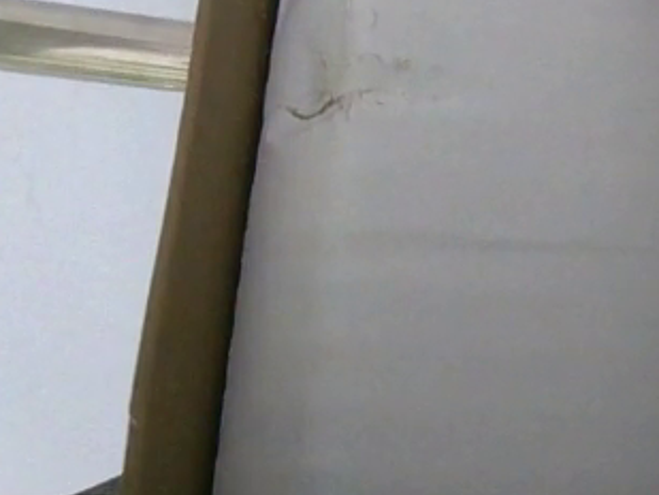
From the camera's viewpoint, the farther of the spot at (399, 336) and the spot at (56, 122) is the spot at (56, 122).
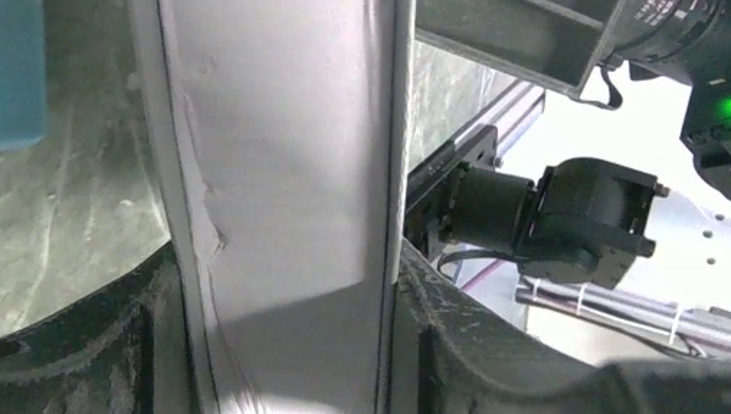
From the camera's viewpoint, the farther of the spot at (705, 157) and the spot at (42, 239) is the spot at (705, 157).
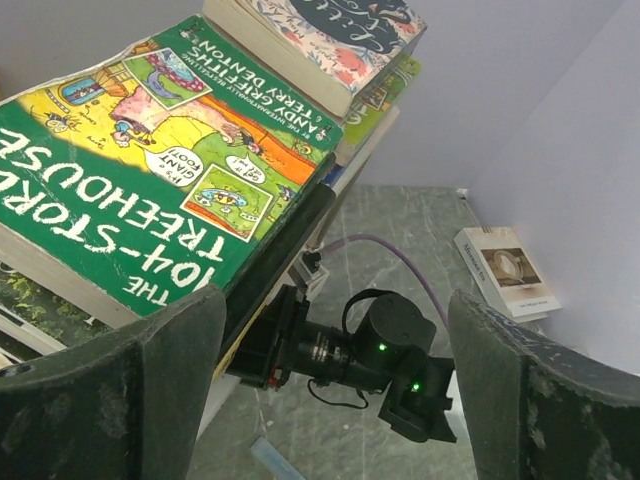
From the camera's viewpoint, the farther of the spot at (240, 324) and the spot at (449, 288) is the spot at (449, 288).
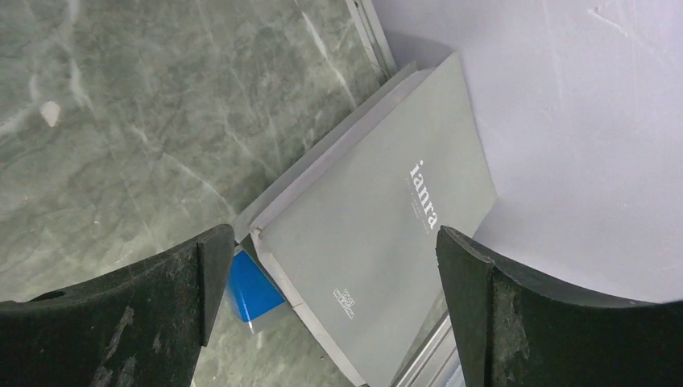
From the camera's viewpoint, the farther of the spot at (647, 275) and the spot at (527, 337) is the spot at (647, 275).
